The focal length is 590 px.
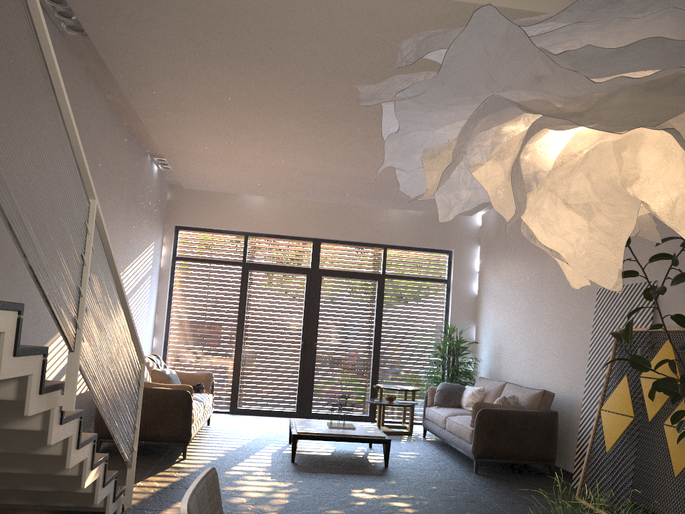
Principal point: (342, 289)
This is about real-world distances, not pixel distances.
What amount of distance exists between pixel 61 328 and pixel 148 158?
19.3 feet

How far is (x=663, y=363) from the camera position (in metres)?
4.09

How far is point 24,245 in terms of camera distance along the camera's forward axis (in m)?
2.10

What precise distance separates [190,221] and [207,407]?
336 centimetres

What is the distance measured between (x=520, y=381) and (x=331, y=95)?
4664mm

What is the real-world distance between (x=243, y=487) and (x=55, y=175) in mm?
3432

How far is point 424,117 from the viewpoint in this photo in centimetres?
119

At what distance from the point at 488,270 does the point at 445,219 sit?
808 centimetres

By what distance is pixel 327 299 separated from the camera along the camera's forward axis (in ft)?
31.9

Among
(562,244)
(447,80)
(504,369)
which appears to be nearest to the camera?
(447,80)

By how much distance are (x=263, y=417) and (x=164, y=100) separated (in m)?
5.23

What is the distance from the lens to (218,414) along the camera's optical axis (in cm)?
920

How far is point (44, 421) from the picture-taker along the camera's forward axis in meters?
2.72

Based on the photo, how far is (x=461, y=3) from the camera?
3653 mm

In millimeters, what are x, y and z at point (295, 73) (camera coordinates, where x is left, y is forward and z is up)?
(382, 4793, 1750)

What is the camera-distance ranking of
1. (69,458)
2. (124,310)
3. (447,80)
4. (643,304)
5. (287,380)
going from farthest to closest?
(287,380) → (643,304) → (124,310) → (69,458) → (447,80)

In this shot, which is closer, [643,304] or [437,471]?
[643,304]

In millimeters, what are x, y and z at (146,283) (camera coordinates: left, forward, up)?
(2774, 8397, 88)

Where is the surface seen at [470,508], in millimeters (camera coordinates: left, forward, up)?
(-1051, 4861, -1799)

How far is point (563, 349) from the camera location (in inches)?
266

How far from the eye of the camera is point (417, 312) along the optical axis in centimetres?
988

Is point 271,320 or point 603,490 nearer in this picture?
point 603,490

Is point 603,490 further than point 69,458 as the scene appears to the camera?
Yes
